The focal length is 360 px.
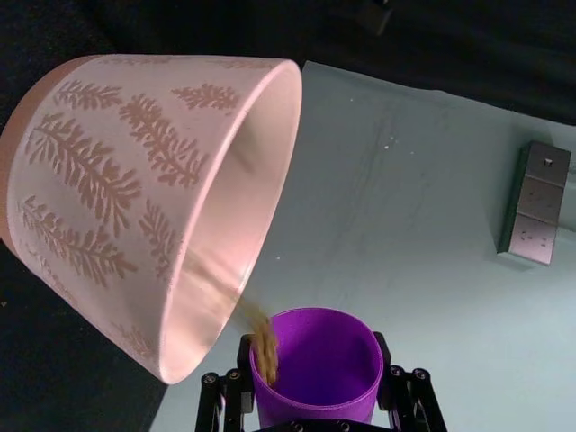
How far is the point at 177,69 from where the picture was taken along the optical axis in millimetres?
112

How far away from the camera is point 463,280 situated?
0.741 meters

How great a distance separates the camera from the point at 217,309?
0.186 metres

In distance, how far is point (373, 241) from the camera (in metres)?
0.761

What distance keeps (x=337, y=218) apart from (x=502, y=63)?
485 millimetres

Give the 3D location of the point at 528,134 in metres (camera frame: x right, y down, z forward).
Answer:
(0.563, -0.192, 0.819)

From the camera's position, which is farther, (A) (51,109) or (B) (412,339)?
(B) (412,339)

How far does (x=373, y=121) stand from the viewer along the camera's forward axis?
0.829 meters

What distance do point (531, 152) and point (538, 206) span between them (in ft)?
0.405

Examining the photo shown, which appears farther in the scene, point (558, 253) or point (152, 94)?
point (558, 253)

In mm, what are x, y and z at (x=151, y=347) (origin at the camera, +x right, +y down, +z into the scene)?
(-39, 38, 102)

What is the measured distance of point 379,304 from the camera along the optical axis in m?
0.731

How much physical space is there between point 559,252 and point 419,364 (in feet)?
1.284

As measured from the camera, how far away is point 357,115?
83.3 cm

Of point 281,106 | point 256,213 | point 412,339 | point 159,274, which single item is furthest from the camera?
point 412,339

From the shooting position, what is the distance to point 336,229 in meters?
0.769

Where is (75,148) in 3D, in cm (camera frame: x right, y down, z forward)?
(-6.3, -2.0, 10.4)

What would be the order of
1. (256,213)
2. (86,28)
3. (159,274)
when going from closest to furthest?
(159,274) < (86,28) < (256,213)

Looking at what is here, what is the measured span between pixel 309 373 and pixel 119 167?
0.407ft

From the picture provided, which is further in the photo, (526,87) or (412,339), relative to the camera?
(526,87)

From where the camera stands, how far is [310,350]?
164 millimetres

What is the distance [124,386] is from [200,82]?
29.2 cm

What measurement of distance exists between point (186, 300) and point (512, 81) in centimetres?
86.6
